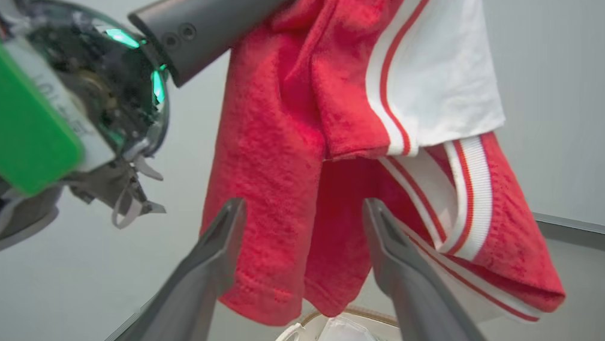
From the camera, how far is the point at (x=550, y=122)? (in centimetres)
52.3

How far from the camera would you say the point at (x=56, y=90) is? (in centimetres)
7.0

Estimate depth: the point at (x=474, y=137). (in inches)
5.4

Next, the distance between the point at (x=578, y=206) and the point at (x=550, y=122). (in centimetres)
18.7

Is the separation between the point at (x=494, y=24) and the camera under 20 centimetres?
No

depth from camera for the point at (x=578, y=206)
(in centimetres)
56.3

